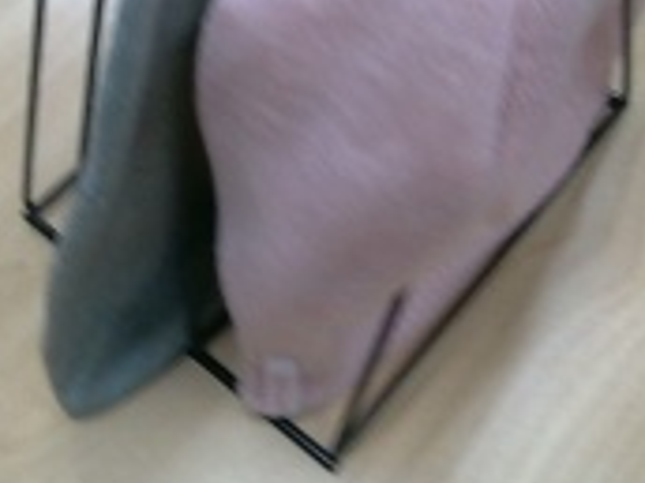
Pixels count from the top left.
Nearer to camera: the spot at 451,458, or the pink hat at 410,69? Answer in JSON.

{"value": "pink hat at 410,69"}

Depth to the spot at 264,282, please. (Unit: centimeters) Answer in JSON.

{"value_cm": 20.7}

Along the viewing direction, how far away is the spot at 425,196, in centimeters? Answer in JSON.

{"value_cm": 16.6}

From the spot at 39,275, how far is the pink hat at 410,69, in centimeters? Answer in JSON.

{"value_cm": 20.3}

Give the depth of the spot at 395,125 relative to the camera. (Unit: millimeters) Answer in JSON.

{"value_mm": 161}

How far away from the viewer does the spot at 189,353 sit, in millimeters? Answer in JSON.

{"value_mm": 287}

